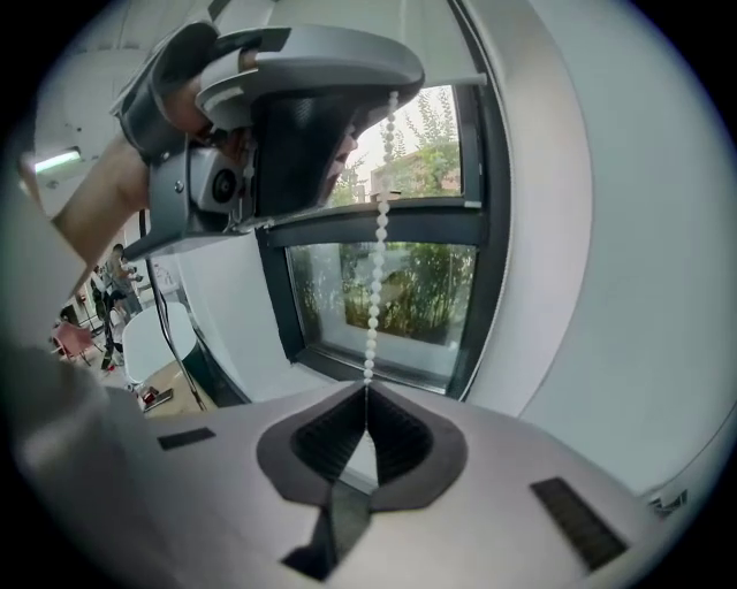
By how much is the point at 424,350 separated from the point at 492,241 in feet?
1.663

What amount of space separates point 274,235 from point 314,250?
18.5 centimetres

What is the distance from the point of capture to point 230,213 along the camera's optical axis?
0.259 feet

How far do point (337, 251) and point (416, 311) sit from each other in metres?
0.380

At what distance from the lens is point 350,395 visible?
88mm

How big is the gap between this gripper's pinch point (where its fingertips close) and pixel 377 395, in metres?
0.020

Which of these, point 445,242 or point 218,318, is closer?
point 445,242

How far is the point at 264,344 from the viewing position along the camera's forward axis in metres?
0.670

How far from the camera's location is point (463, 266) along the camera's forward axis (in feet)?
1.594

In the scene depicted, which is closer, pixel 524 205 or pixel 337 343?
pixel 524 205

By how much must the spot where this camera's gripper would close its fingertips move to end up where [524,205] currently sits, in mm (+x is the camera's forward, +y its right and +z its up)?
(74, 222, 181)

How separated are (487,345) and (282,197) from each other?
0.414m

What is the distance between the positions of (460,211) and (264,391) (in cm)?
97.8

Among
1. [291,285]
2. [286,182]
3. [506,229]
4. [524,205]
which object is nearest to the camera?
[286,182]

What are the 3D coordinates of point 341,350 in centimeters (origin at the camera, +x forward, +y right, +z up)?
(84.3, -15.0, -27.2)

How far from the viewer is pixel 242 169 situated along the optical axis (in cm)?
7.3

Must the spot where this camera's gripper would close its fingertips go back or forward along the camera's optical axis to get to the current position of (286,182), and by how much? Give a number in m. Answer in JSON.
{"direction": "back", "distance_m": 0.021}

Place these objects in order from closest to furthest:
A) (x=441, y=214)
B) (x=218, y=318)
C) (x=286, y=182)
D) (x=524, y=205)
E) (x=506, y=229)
(x=286, y=182)
(x=524, y=205)
(x=506, y=229)
(x=441, y=214)
(x=218, y=318)

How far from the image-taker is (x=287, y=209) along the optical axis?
0.314 feet

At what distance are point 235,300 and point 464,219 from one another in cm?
75.1

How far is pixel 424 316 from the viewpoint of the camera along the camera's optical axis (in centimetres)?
61.3

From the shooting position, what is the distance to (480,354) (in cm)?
33.7

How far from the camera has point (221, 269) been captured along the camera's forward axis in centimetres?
48.9

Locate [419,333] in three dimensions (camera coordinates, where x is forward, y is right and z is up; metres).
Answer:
(0.645, 0.185, -0.141)

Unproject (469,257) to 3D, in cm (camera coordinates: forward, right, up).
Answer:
(46.4, 28.6, 11.4)

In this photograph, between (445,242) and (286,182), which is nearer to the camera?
(286,182)

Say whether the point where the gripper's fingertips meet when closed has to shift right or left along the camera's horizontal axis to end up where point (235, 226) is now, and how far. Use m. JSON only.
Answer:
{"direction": "left", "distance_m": 0.081}
